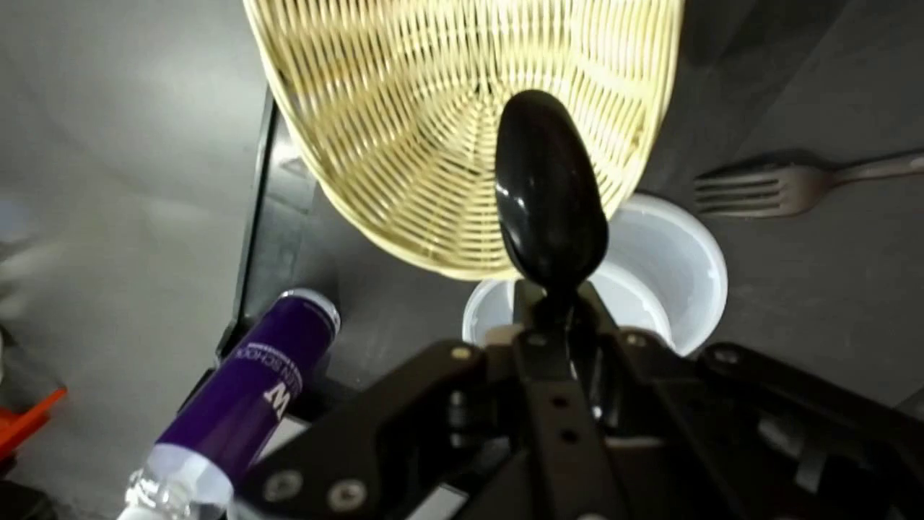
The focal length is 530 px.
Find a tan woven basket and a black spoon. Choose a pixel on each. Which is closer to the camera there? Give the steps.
Tan woven basket: pixel (433, 144), depth ~ 27.8 cm
Black spoon: pixel (548, 191), depth ~ 14.7 cm
Compare the depths: 14.7 < 27.8
Closer: black spoon
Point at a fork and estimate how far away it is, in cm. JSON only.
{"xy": [790, 190], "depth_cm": 25.0}
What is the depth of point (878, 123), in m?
0.231
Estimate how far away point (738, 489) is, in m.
0.074
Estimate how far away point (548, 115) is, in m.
0.152
